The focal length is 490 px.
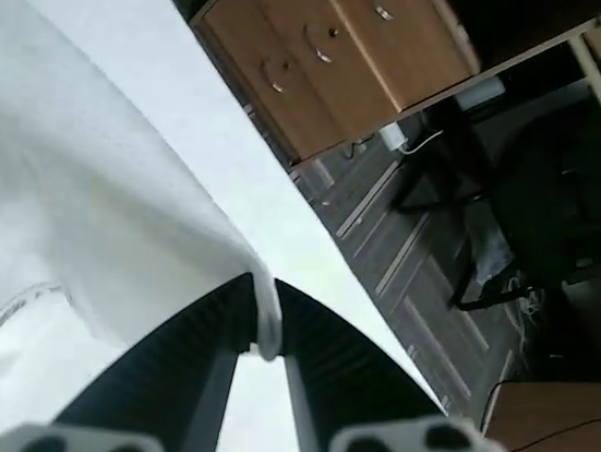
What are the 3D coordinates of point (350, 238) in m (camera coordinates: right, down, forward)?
(0.173, 0.043, 1.717)

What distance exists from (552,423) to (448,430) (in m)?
1.982

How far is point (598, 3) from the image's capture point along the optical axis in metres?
1.195

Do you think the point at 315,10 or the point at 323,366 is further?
the point at 315,10

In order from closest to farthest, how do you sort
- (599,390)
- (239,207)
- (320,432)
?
(320,432), (239,207), (599,390)

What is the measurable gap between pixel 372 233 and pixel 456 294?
20.00 inches

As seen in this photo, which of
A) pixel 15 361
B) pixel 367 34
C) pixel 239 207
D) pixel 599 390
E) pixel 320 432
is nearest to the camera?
pixel 320 432

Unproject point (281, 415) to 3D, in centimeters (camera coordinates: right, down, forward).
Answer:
(-1.6, 15.6, 41.5)

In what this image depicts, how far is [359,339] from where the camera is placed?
0.356 ft

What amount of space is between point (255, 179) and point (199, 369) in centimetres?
35.3

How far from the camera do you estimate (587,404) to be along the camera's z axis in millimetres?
1746

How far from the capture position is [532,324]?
228.3 cm

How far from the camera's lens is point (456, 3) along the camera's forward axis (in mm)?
1223

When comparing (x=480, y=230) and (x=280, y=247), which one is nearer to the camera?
(x=280, y=247)

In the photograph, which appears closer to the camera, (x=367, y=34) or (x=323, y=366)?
(x=323, y=366)

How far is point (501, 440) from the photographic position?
1823mm

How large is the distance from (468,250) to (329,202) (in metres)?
0.803

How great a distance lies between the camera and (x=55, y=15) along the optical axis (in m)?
0.353

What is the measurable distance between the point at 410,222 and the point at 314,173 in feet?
1.649

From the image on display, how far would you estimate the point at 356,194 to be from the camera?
178.4cm

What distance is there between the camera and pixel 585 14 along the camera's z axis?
1.194 m

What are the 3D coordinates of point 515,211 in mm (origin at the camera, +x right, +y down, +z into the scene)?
(713, -50, 1690)

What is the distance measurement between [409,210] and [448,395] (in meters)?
0.696
